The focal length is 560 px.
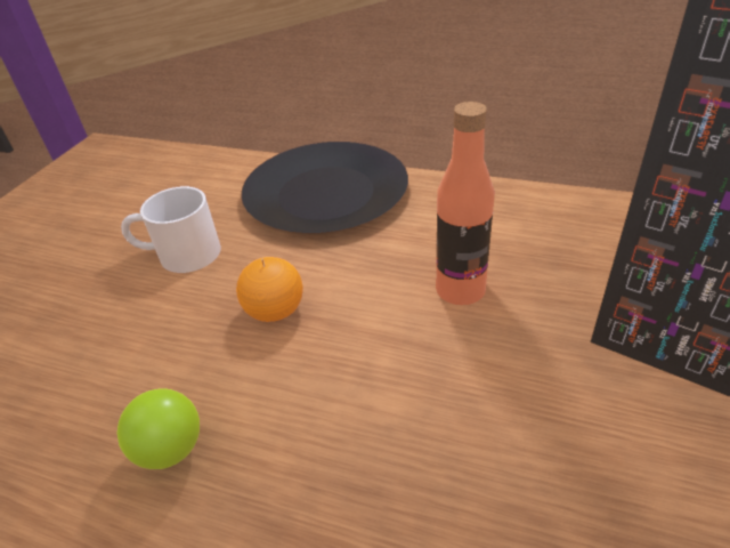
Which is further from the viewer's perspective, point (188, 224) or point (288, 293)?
point (188, 224)

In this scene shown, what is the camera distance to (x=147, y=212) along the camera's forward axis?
72.9cm

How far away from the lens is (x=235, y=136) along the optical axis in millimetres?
2591

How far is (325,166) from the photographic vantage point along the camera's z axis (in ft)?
2.992

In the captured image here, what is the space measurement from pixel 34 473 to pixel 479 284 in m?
0.494

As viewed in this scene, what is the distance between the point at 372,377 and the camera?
58.7 cm

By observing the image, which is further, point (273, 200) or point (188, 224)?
point (273, 200)

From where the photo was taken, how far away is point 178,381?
602 millimetres

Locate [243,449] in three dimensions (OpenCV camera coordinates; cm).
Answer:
(-11.6, 16.8, 53.4)

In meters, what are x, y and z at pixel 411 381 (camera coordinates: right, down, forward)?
(0.048, 0.112, 0.579)

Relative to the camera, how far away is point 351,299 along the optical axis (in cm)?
67.8

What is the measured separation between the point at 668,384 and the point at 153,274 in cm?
62.3

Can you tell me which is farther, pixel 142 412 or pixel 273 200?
pixel 273 200

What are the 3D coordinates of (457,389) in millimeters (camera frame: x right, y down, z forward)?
(95, 118, 567)

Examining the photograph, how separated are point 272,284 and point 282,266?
28mm

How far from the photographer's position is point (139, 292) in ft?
2.350

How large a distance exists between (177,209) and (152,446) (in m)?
0.379

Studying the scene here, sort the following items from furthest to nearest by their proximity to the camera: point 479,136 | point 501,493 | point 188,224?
point 188,224 → point 479,136 → point 501,493

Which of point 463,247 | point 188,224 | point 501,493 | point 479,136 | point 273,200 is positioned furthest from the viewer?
point 273,200

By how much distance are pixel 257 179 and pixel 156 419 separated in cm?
47.4

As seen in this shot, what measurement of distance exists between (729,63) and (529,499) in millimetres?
360

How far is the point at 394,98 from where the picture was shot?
2771 mm

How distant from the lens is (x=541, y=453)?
0.507m
